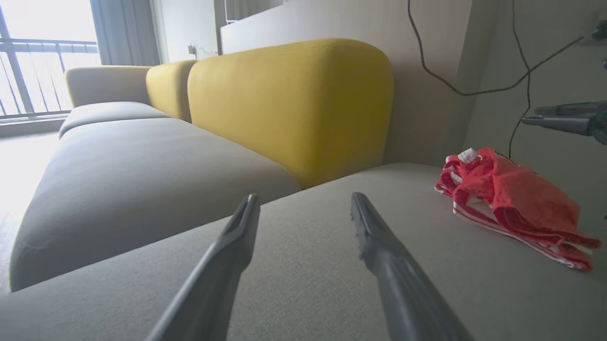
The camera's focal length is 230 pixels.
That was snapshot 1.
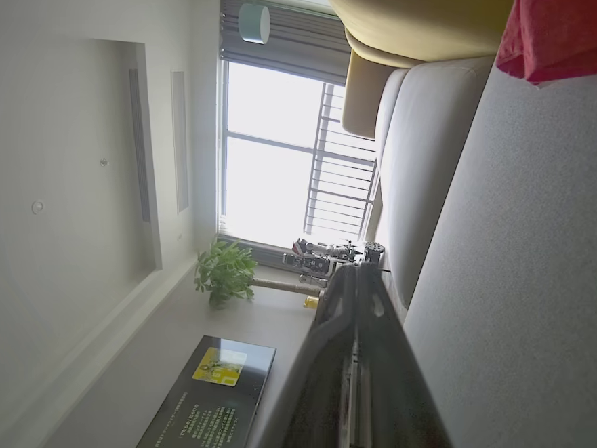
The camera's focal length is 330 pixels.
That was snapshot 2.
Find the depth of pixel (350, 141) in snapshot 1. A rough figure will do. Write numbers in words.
Sixty-six centimetres.
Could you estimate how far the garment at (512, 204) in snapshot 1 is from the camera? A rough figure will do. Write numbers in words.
Twenty-eight centimetres.
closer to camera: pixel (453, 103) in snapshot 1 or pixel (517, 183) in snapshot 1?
Pixel (517, 183) in snapshot 1.
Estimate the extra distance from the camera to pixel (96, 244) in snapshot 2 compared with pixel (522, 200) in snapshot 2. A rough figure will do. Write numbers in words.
Two hundred eighty-eight centimetres.
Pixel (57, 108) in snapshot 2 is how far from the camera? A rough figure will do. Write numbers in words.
Two hundred fifty centimetres.
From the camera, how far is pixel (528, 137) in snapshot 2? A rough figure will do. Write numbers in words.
Twenty-three centimetres.
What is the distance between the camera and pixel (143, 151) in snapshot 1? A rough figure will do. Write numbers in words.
Sixty-seven centimetres.
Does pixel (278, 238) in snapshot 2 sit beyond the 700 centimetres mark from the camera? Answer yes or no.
No.
